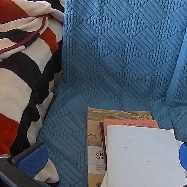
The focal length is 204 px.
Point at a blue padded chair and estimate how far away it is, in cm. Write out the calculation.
Location: (132, 37)
Opposite edges: (63, 51), (174, 71)
Apparent size = √((174 − 63)² + (71 − 51)²) = 113 px
Physical size ≈ 34.6 cm
Distance from the camera = focal length × physical size ÷ apparent size = 204 × 34.6 ÷ 113 = 62.5 cm
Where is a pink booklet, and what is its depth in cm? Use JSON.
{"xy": [129, 123], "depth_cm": 52.6}
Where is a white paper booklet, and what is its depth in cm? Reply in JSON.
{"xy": [143, 162], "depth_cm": 41.6}
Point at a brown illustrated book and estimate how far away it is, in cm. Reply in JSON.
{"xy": [93, 140], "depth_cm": 49.3}
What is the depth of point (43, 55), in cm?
54.5
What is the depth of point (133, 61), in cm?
60.8
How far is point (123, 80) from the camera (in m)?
0.645
